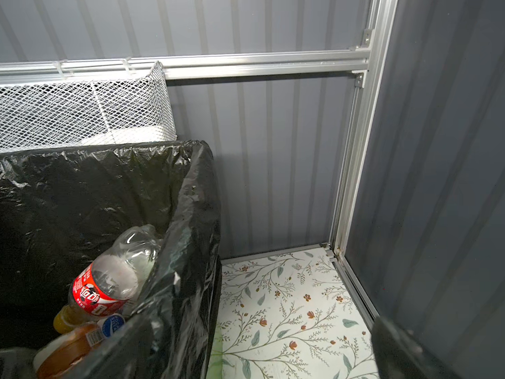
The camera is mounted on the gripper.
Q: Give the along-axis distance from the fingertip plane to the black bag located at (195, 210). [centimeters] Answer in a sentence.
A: The approach-axis offset between the TCP and the black bag located at (195, 210) is 8.5 centimeters.
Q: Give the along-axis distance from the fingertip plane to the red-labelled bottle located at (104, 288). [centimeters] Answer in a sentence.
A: The approach-axis offset between the TCP and the red-labelled bottle located at (104, 288) is 12.6 centimeters.
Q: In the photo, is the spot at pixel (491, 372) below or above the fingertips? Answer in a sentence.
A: In the photo, the spot at pixel (491, 372) is below the fingertips.
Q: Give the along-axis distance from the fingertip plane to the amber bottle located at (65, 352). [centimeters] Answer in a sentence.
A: The approach-axis offset between the TCP and the amber bottle located at (65, 352) is 8.3 centimeters.
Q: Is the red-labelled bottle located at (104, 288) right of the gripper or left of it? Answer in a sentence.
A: Aligning the TCP with the red-labelled bottle located at (104, 288) requires a shift to the left.
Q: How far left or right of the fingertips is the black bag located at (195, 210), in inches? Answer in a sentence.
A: With respect to the gripper tips, the lateral displacement of the black bag located at (195, 210) is 1.9 inches left.
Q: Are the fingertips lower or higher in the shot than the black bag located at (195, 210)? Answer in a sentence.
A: In the shot, the fingertips appear lower than the black bag located at (195, 210).
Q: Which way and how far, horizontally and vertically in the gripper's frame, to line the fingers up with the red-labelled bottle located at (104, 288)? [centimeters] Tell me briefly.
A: You'd move 17.6 centimeters left and 11.3 centimeters down.
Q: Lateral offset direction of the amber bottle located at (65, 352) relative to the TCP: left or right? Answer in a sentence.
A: To reach the amber bottle located at (65, 352), the hand has to go left.
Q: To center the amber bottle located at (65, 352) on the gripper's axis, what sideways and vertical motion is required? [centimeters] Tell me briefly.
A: Go 20.1 centimeters left and 15.1 centimeters down.
